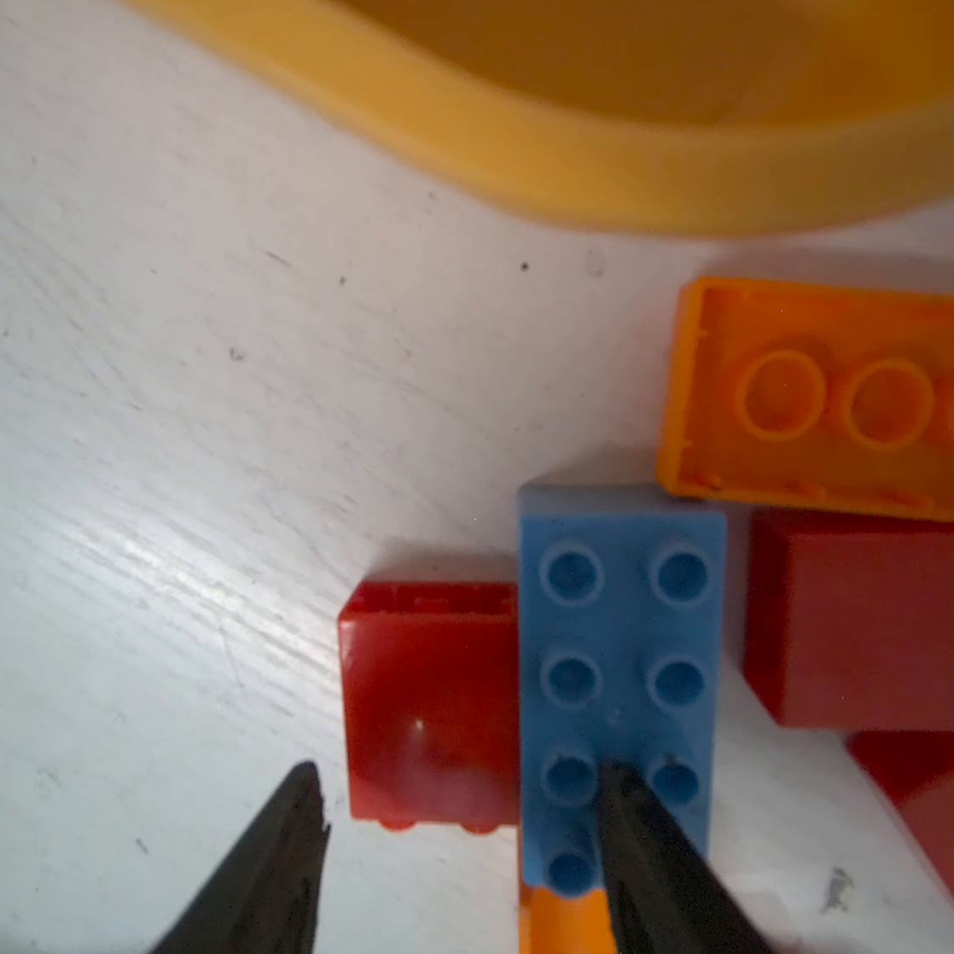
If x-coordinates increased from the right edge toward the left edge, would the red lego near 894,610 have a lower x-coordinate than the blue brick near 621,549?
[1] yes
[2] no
[1] yes

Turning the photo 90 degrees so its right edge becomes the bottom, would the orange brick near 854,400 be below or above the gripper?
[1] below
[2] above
[1] below

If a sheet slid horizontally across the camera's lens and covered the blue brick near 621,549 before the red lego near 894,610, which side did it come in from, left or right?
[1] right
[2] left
[2] left

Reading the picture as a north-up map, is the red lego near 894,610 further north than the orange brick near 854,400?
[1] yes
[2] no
[2] no

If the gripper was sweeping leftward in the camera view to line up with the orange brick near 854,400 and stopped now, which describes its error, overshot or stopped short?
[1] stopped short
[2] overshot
[2] overshot

